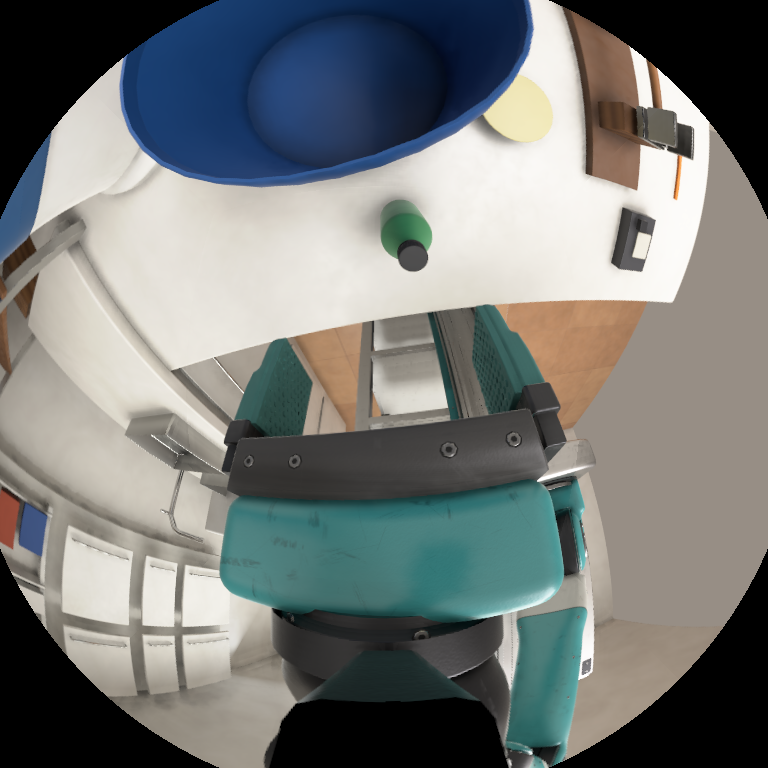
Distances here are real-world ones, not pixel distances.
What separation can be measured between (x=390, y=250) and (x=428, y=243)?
42mm

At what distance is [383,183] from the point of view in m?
0.28

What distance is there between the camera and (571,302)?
1.32 meters

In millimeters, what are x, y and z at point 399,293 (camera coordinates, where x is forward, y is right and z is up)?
(433, 28, 163)

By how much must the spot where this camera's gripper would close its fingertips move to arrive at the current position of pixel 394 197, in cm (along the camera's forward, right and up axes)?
(16.9, 1.6, 25.4)

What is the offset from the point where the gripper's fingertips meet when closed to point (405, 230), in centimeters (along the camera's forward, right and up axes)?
(9.2, 2.2, 13.6)

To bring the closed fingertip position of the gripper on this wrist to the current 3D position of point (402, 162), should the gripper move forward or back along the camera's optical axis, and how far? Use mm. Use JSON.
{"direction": "forward", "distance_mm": 125}

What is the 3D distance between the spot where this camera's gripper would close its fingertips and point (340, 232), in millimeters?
311

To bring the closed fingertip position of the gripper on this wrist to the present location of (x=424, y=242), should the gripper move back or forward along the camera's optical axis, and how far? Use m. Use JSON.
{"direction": "forward", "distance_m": 0.100}

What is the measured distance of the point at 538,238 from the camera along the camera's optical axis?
1.078 ft

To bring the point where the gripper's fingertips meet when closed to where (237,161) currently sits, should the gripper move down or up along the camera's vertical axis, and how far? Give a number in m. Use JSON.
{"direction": "up", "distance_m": 0.189}

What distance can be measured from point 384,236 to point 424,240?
0.04 metres

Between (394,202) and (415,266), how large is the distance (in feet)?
0.52

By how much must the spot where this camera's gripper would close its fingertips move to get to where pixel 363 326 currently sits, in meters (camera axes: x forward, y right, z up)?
(0.812, -0.078, 0.200)

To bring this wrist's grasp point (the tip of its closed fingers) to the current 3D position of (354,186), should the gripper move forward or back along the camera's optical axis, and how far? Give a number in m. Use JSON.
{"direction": "forward", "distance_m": 0.154}

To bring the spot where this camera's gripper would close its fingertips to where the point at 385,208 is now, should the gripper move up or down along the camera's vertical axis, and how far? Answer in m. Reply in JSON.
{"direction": "up", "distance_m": 0.224}

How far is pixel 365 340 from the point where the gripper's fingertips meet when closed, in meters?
0.77

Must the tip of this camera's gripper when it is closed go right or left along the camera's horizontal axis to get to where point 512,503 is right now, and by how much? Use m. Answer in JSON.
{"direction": "right", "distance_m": 0.030}

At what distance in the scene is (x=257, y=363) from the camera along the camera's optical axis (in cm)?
111.2

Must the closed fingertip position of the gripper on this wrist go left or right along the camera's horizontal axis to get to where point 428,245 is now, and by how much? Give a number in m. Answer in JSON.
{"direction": "right", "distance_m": 0.049}
